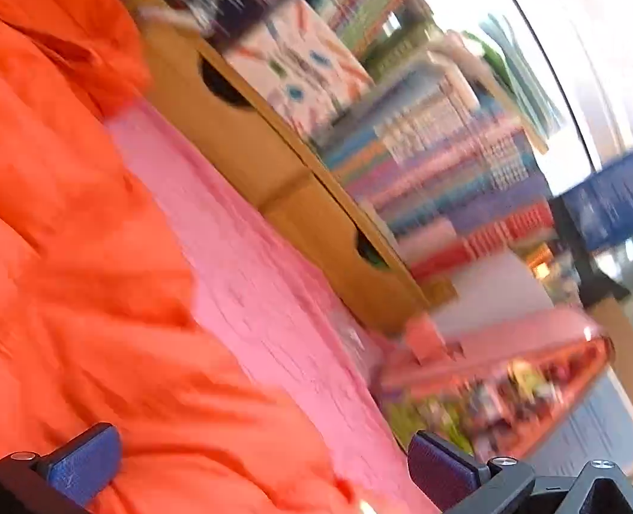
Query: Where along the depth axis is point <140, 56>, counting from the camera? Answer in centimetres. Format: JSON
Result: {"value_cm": 31.4}
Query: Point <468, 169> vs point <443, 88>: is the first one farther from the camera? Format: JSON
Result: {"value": true}
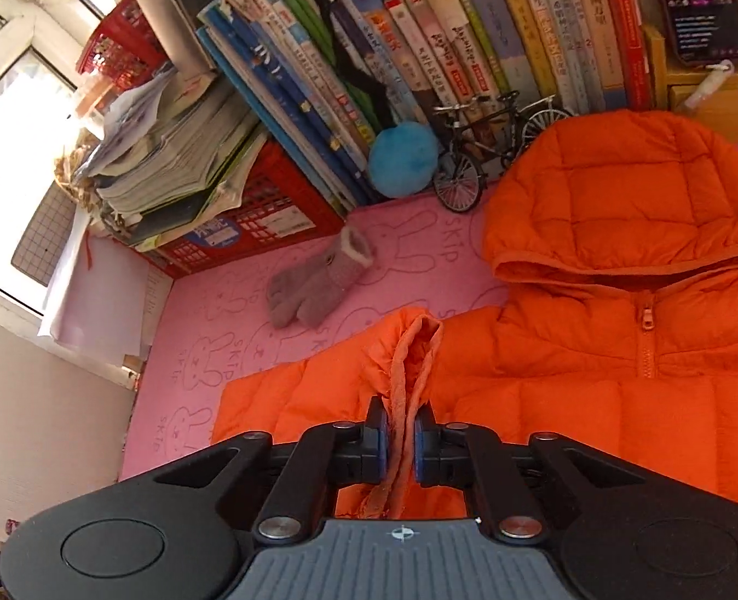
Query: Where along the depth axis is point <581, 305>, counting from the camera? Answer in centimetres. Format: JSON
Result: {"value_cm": 26.1}
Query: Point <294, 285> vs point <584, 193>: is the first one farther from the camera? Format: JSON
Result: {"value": true}
